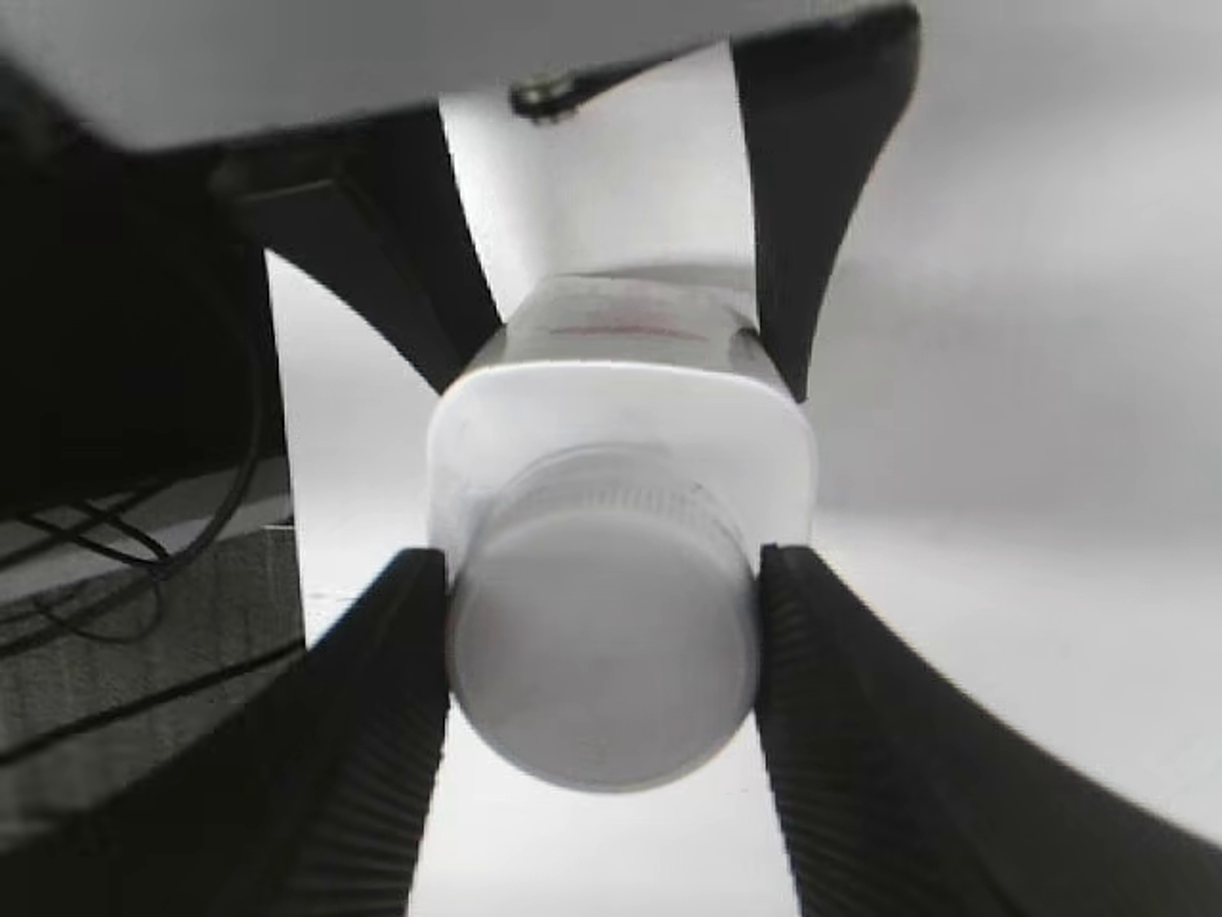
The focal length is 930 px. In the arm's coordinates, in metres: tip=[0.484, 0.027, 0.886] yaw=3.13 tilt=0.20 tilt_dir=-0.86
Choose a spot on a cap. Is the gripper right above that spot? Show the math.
Cap: pixel (602, 652)
Spot straight below the gripper: (606, 619)
Error right in the picture ≈ 0.001 m
Error up in the picture ≈ 0.002 m
Picture right, in the arm's axes = (cos(yaw), sin(yaw)) = (cos(3.13), sin(3.13)) = (-1.000, 0.012)
Picture up, in the arm's axes = (-sin(yaw), cos(yaw)) = (-0.012, -1.000)
Move = error right * picture right + error up * picture up = 0.001 * (-1.000, 0.012) + 0.002 * (-0.012, -1.000) = (-0.001, -0.002) m
New position = tip + move = (0.484, 0.027) + (-0.001, -0.002) = (0.483, 0.025) m
Length of the move = sqrt((-0.001)^2 + (-0.002)^2) = 0.002 m
Lined up (within 0.02 m)? 0.002 < 0.02, so yes
